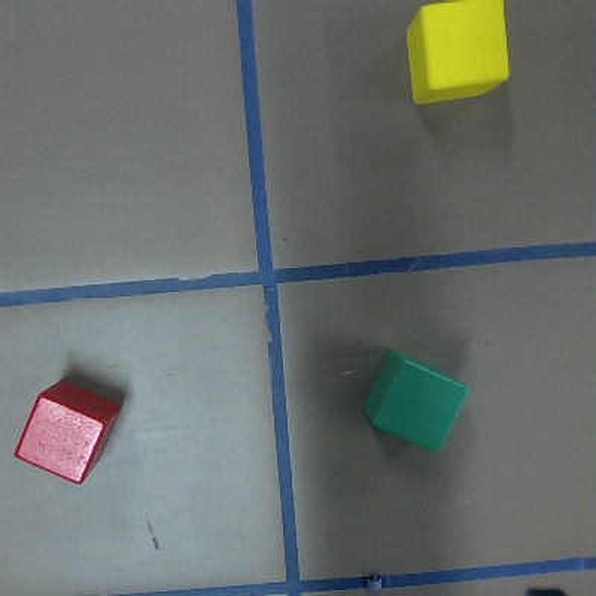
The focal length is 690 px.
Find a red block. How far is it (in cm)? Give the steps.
Location: (69, 425)
Edges: (49, 471), (84, 391)
Size in the image = √((84 − 49)² + (471 − 391)²) = 87 px
Real size ≈ 6.1 cm
Depth = focal length × real size / size in the image = 690 × 6.1 / 87 = 48.4 cm
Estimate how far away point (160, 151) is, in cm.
47.5
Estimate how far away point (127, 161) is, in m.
0.476
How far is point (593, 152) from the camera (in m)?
0.473
